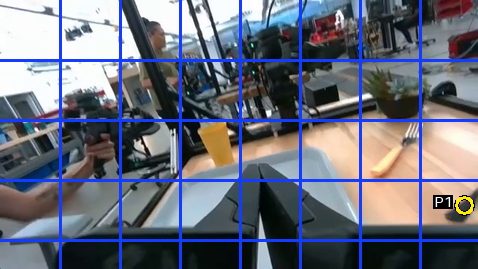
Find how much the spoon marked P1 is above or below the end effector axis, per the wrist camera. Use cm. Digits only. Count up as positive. -14.1
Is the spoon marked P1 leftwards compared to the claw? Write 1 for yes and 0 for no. 0
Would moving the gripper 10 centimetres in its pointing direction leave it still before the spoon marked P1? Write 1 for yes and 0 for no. 1
